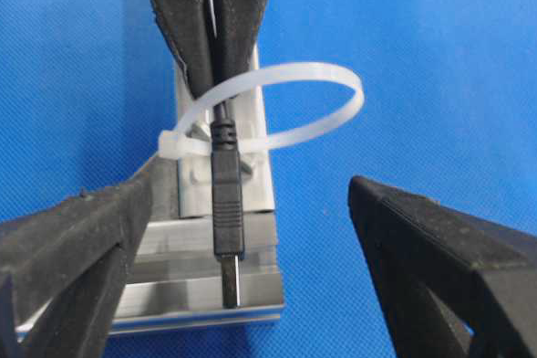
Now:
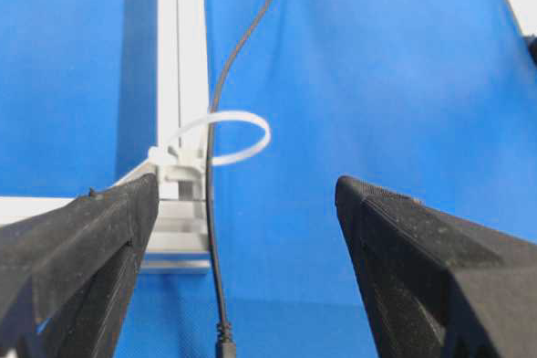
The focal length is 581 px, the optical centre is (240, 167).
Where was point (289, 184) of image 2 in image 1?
[397, 155]
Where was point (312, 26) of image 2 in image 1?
out of view
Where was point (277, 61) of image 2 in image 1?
out of view
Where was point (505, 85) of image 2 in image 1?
out of view
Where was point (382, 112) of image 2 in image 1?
[536, 16]
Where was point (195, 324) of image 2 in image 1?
out of view
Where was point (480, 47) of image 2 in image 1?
out of view
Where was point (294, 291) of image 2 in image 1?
hidden
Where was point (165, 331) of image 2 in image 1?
out of view
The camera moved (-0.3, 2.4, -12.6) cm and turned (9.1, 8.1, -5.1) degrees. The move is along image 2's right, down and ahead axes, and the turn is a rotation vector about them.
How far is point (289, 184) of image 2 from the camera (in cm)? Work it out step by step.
Same point in image 1: (397, 155)
Lens distortion: small
With the camera's turn undone = (397, 155) rotated by (-9.1, -8.1, 5.1) degrees = (309, 257)
Shift in y = 257 - 184 = 73 px
Pixels from centre = 257 - 167 = 90 px
Depth = (focal length · move down - pixels from centre · move ahead) / shift = (581 · 2.4 - 90 · (-12.6)) / 73 = (1394.4 - (-1134)) / 73 = 2528.4 / 73 = 34.6 cm
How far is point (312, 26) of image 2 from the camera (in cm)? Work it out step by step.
Same point in image 1: out of view, so can't triangulate
Depth ≈ 42.7 cm
